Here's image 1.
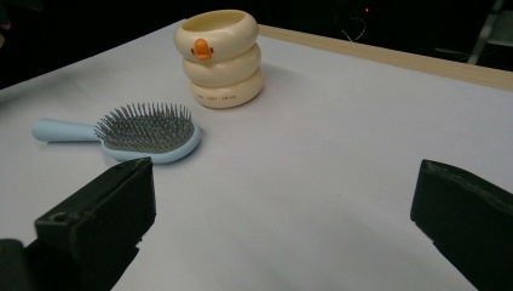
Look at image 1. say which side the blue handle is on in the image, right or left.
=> left
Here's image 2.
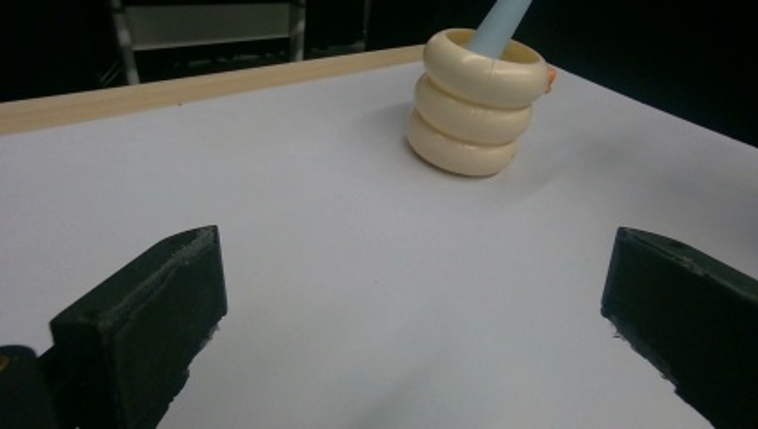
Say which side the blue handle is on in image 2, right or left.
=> right
